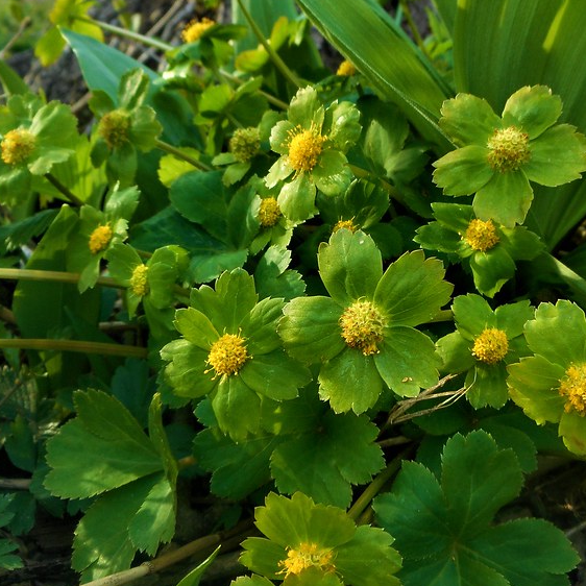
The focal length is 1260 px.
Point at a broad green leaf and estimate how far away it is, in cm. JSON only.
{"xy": [347, 19], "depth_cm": 32.6}
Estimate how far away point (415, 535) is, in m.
0.286
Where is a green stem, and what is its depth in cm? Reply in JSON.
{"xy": [269, 47], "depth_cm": 35.8}
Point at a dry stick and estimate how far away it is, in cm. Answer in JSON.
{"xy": [110, 582], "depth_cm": 29.5}
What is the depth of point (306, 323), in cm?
27.4
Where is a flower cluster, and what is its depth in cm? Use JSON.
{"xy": [508, 152], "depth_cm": 29.0}
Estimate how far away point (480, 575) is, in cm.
28.1
